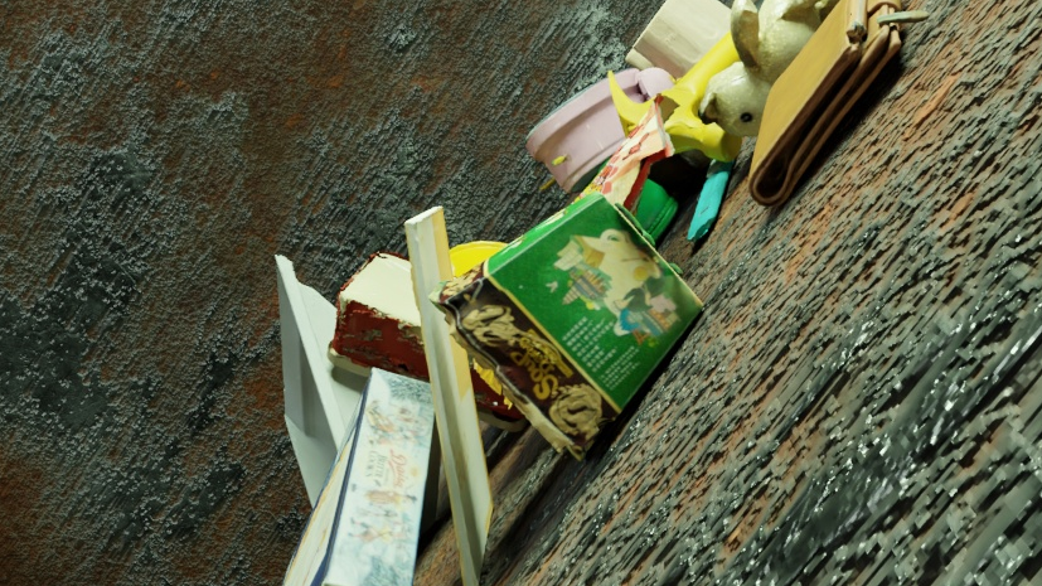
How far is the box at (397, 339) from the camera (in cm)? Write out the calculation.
Opposite edges: (329, 341), (525, 420)
True size across the view ~ 16.3 cm
Size in pixels = sqrt((525 - 329)**2 + (420 - 341)**2) = 211 px
Focal length ~ 1160 px
Depth = focal length * true size / size in pixels = 1160 * 16.3 / 211 = 89.6 cm
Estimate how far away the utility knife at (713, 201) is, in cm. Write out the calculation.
Opposite edges: (723, 162), (696, 241)
True size across the view ~ 5.6 cm
Size in pixels = sqrt((723 - 696)**2 + (241 - 162)**2) = 83 px
Depth = focal length * true size / size in pixels = 1160 * 5.6 / 83 = 78.3 cm
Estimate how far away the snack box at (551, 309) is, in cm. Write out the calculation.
Opposite edges: (446, 283), (590, 446)
True size across the view ~ 11.6 cm
Size in pixels = sqrt((590 - 446)**2 + (446 - 283)**2) = 217 px
Depth = focal length * true size / size in pixels = 1160 * 11.6 / 217 = 62.0 cm
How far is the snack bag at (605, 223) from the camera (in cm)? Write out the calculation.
Opposite edges: (484, 273), (657, 101)
True size across the view ~ 15.8 cm
Size in pixels = sqrt((657 - 484)**2 + (273 - 101)**2) = 244 px
Depth = focal length * true size / size in pixels = 1160 * 15.8 / 244 = 75.1 cm
